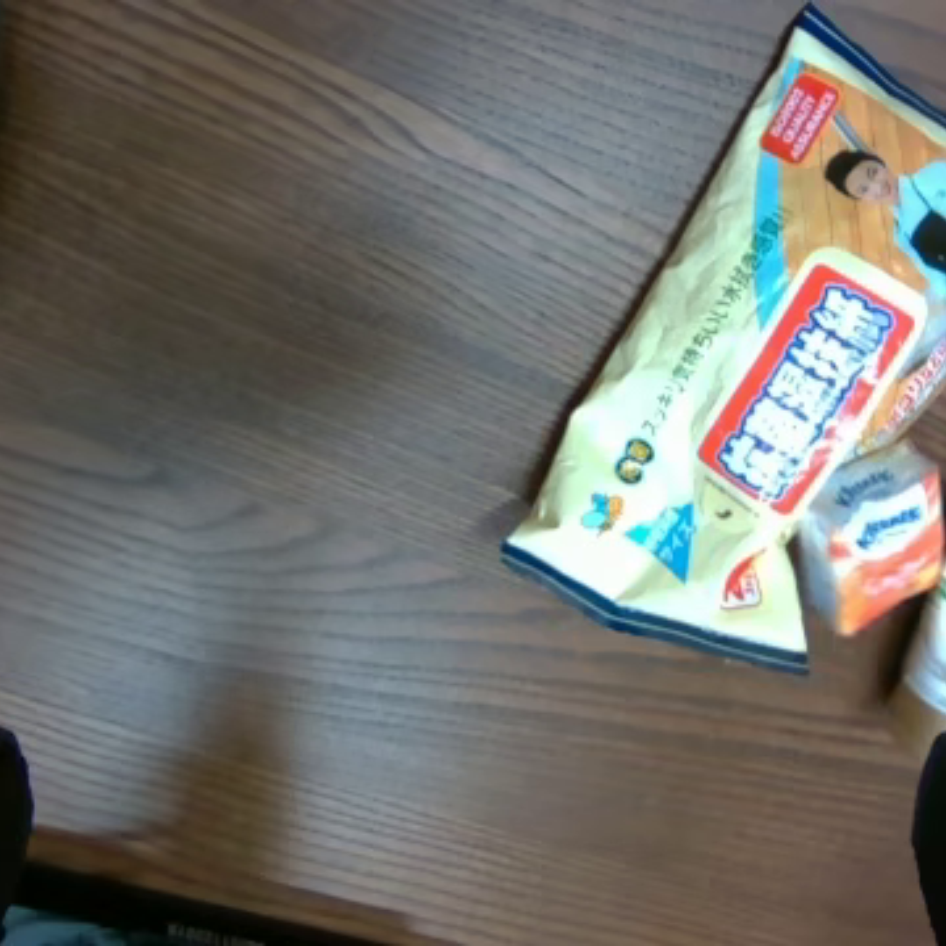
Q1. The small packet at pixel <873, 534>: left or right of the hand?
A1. From what I can see, right.

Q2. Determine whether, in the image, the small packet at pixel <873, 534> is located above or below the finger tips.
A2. In the image, the small packet at pixel <873, 534> is above the finger tips.

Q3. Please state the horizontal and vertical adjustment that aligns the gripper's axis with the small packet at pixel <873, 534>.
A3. It's 16.6cm to the right and 10.0cm down in the gripper's frame.

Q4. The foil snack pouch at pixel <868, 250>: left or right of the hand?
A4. From what I can see, right.

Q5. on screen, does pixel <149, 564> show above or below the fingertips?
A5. Pixel <149, 564> appears above the fingertips in the picture.

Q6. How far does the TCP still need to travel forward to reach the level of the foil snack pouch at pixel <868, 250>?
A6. 25.6cm ahead.

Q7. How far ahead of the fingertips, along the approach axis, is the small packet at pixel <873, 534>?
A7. 22.7cm more.

